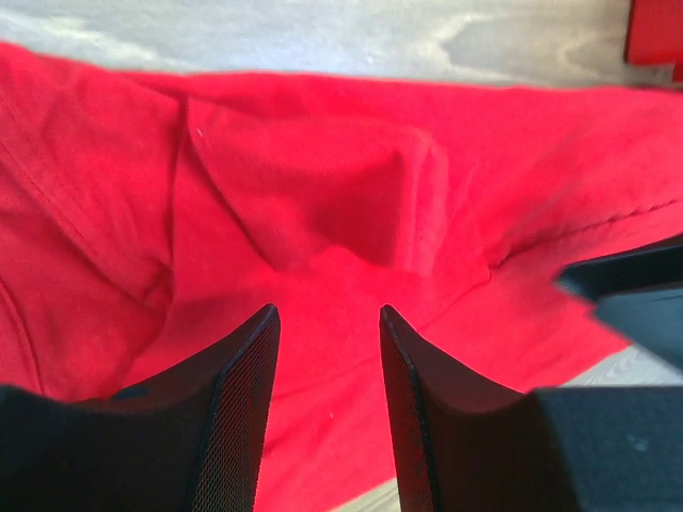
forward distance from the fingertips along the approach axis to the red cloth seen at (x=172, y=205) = 1.2 inches
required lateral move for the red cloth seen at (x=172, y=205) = left
